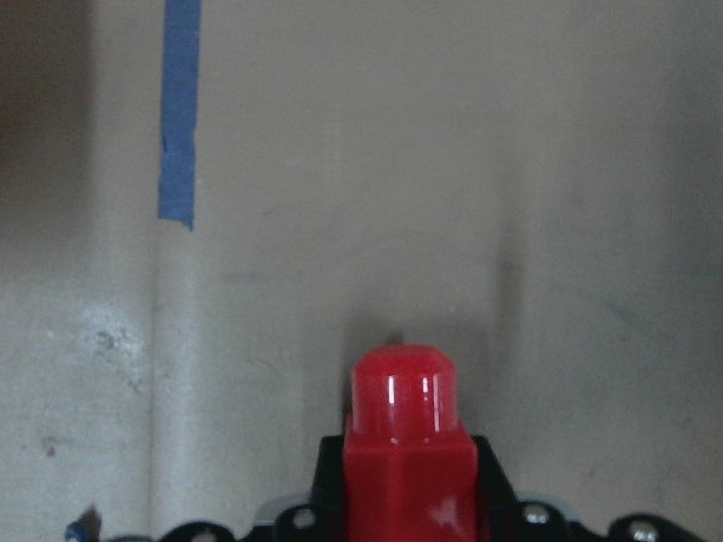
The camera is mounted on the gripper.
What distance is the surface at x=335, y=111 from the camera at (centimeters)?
15.8 cm
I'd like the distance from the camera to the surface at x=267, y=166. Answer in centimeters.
15.8 cm
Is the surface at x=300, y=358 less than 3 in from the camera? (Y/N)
N
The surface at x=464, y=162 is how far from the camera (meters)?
0.159 m
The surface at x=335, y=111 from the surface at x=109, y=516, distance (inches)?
5.4 in
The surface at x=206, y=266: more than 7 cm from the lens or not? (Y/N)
Y
